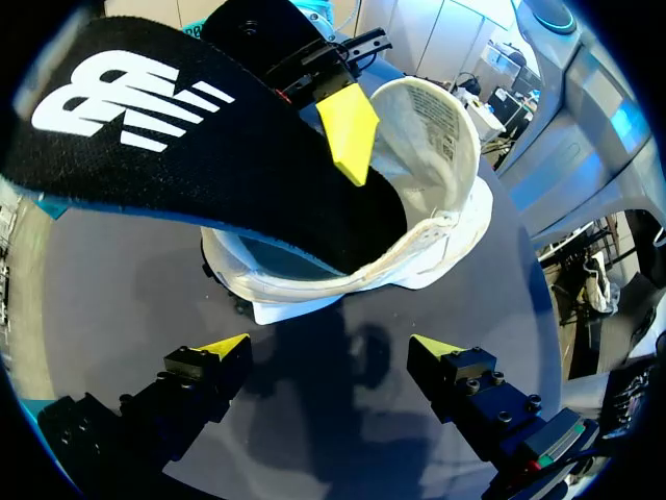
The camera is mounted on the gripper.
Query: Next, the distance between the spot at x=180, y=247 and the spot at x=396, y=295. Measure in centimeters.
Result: Around 23.6 centimeters, point to point.
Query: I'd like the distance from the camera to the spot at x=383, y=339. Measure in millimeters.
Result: About 191 millimeters.
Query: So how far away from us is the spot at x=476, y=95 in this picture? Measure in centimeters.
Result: The depth is 150.7 centimeters.
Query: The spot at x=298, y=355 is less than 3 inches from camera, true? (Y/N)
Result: N
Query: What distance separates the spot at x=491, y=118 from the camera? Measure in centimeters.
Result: Its depth is about 140.5 centimeters.
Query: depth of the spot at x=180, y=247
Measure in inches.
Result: 7.9 inches from the camera.
